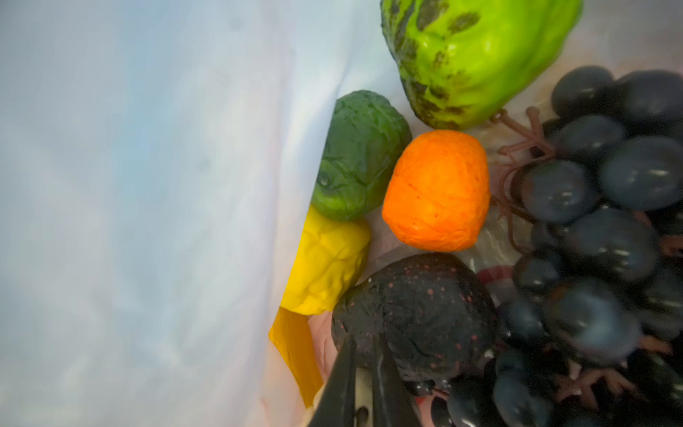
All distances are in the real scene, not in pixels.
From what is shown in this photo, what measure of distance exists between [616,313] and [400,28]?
10.1cm

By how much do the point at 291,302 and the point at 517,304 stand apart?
105 mm

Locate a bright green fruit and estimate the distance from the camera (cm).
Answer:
(480, 54), 7.3 cm

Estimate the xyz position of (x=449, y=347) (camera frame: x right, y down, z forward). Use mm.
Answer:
(40, 46, 88)

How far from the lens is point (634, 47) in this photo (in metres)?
0.090

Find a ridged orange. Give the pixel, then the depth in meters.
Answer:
(436, 190), 0.089 meters

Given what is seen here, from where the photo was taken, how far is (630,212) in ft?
0.195

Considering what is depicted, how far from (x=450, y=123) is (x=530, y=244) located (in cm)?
6.5

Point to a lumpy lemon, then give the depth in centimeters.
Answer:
(326,267), 12.4 centimeters

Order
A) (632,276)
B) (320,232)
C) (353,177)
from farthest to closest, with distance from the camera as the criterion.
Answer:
(320,232), (353,177), (632,276)

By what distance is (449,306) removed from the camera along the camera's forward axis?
89 mm

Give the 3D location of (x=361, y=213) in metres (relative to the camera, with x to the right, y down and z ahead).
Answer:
(0.010, 0.000, 0.112)

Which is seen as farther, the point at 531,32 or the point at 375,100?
the point at 375,100

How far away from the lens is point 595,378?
7.5 cm

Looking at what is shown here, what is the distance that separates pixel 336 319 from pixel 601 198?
0.366 ft

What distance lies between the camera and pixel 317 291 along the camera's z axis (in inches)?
5.00

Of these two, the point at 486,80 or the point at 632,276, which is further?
the point at 486,80

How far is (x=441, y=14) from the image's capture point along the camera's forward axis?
0.245 ft

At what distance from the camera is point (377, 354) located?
8.3 centimetres

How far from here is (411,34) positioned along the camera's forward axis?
3.24 inches
